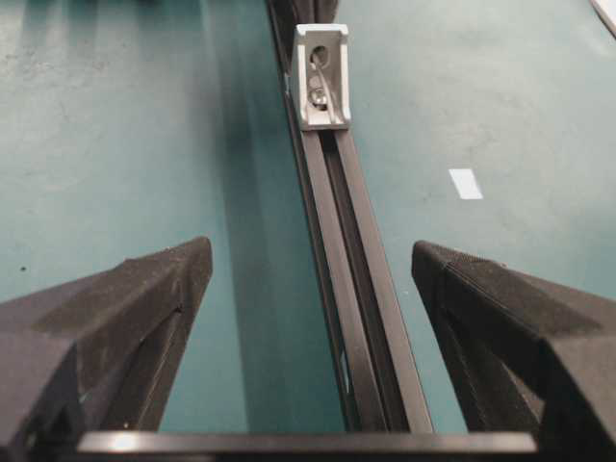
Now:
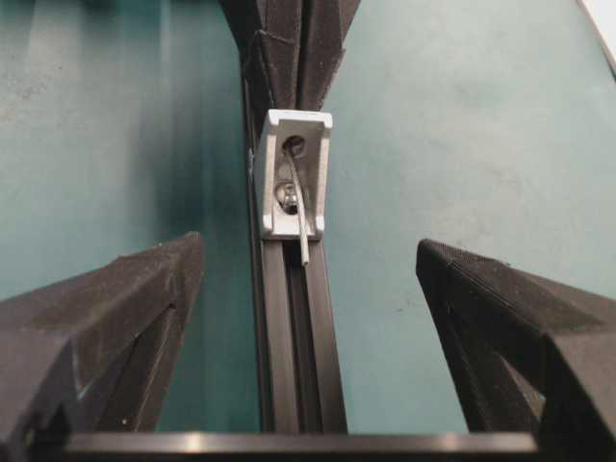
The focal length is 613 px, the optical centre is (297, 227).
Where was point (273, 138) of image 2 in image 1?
[303, 47]
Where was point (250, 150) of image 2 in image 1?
[285, 73]
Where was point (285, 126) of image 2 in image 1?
[311, 37]
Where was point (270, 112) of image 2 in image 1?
[298, 26]
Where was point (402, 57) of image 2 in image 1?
[407, 15]
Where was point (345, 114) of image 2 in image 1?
[361, 61]
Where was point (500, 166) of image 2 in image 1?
[502, 91]
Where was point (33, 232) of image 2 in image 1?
[118, 161]
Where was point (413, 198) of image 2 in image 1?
[427, 119]
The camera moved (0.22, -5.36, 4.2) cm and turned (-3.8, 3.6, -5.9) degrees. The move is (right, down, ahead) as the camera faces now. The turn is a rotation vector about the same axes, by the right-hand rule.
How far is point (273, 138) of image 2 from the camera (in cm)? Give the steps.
Match in image 1: (303, 47)
Lens distortion: small
Without the rotation = (303, 47) rotated by (3.8, -3.6, 5.9) degrees = (285, 1)
Shift in y = 1 - 138 = -137 px
Pixels from centre = 1 - 227 = -226 px
Depth = (focal length * move down - pixels from centre * move ahead) / shift = (613 * (-5.36) - (-226) * 4.2) / (-137) = (-3285.68 - (-949.2)) / (-137) = -2336.48 / (-137) = 17.1 cm
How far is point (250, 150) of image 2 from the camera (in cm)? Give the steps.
Match in image 1: (285, 73)
Lens distortion: small
Without the rotation = (285, 73) rotated by (3.8, -3.6, 5.9) degrees = (264, 26)
Shift in y = 26 - 150 = -124 px
Pixels from centre = 26 - 227 = -201 px
Depth = (focal length * move down - pixels from centre * move ahead) / shift = (613 * (-5.36) - (-201) * 4.2) / (-124) = (-3285.68 - (-844.2)) / (-124) = -2441.48 / (-124) = 19.7 cm
